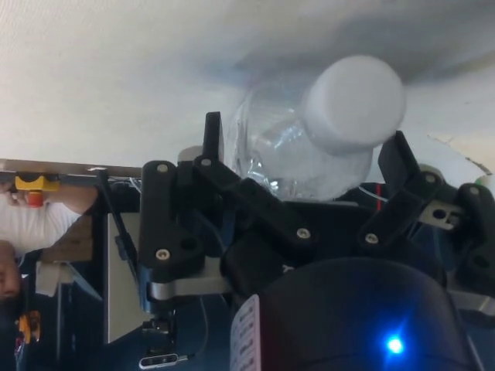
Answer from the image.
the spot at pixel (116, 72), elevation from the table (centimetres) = 0.0
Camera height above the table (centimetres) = 7.7
